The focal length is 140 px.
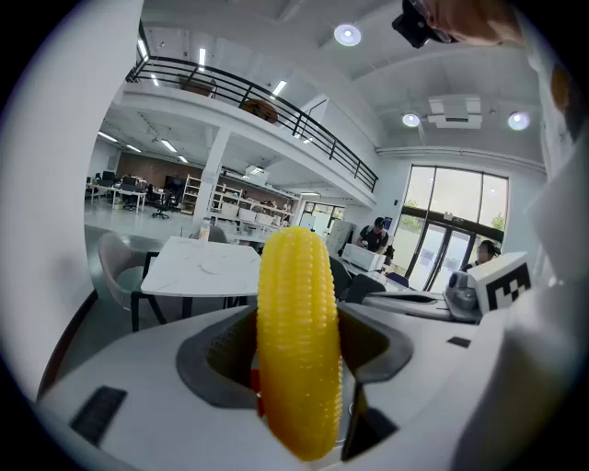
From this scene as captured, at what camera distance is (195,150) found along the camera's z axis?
12.928ft

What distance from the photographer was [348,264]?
1.76m

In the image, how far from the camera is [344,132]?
3704mm

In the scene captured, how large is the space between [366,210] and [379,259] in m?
3.88

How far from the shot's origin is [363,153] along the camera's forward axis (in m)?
4.31

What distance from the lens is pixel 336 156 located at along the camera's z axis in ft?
12.14

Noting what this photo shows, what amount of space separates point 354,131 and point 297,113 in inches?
88.60

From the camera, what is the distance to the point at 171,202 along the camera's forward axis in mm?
5043

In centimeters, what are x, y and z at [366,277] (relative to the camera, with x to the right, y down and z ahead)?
(70.2, 40.6, 123.0)

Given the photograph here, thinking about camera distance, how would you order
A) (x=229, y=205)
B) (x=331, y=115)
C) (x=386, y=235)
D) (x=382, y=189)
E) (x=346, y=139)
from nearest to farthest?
1. (x=386, y=235)
2. (x=229, y=205)
3. (x=331, y=115)
4. (x=346, y=139)
5. (x=382, y=189)

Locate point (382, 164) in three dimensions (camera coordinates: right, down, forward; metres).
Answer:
(3.601, -2.940, 4.764)

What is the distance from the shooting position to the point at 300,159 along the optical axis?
2.94 metres

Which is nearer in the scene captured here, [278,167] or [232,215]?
[232,215]

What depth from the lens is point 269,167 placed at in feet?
14.05

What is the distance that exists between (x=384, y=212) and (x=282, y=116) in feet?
14.77

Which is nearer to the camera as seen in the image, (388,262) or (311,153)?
(311,153)

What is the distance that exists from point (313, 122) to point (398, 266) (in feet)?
16.83

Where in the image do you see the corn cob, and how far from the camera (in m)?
(296, 314), 0.087 m
